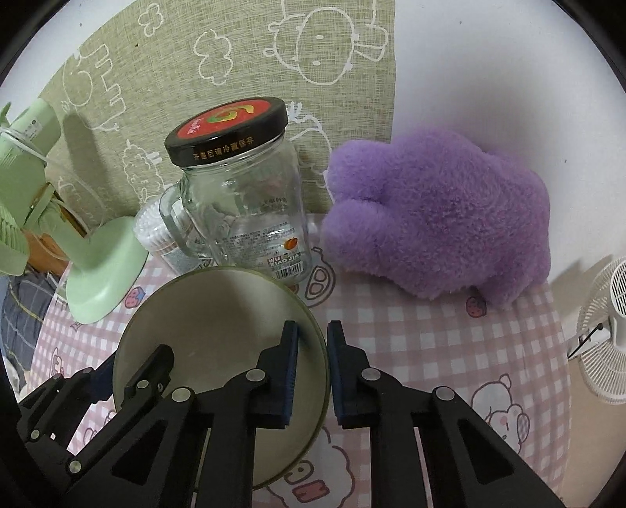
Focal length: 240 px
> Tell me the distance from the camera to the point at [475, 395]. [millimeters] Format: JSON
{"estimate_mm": 135}
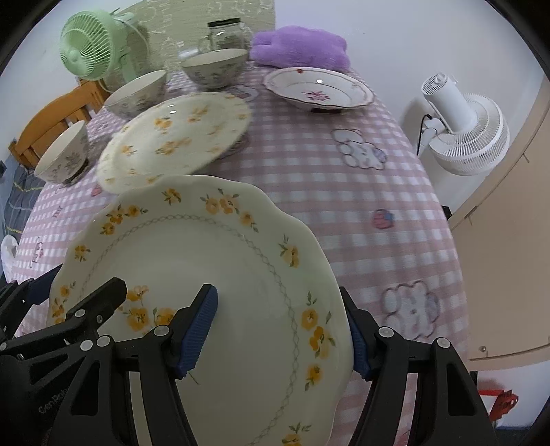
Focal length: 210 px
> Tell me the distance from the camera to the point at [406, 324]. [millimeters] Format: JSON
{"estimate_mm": 139}
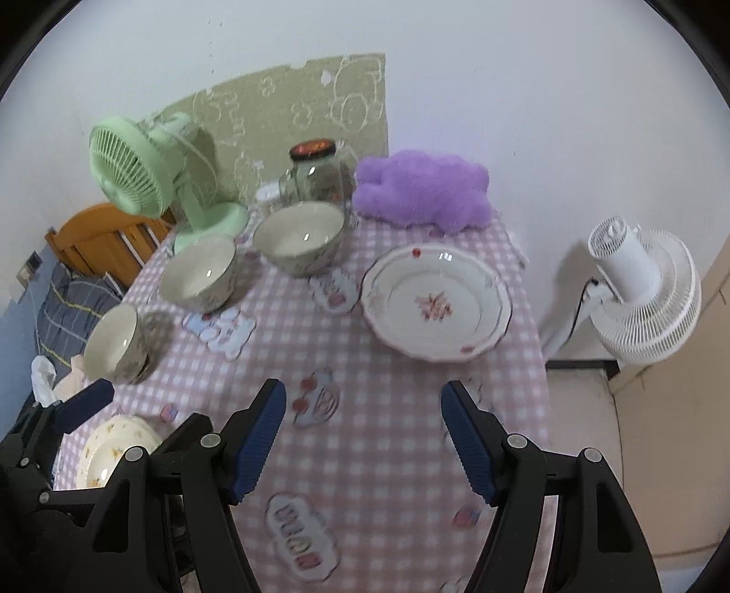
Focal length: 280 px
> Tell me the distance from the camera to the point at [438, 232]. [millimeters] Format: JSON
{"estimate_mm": 433}
